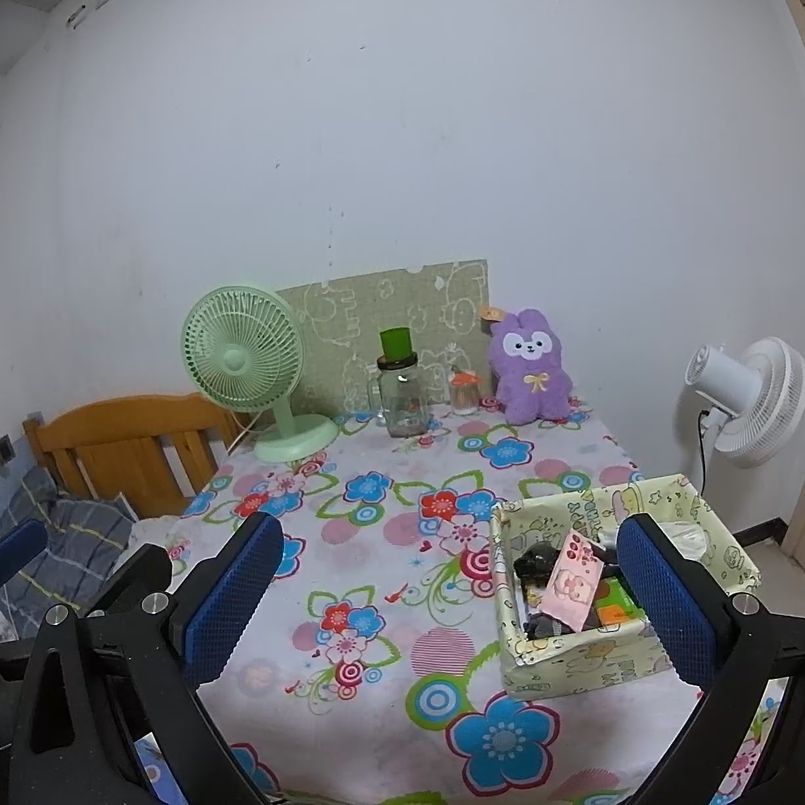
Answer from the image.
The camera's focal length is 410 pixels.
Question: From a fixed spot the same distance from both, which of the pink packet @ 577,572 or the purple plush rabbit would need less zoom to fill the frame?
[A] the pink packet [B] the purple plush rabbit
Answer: [B] the purple plush rabbit

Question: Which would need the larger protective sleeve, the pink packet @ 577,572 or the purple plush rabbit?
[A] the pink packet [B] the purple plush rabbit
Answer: [B] the purple plush rabbit

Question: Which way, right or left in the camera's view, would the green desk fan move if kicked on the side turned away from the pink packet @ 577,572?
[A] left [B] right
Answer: [B] right

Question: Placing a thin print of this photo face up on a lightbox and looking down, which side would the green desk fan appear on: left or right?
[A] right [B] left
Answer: [B] left

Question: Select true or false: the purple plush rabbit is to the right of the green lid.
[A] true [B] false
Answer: [A] true

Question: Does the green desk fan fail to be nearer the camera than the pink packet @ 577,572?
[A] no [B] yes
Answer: [B] yes

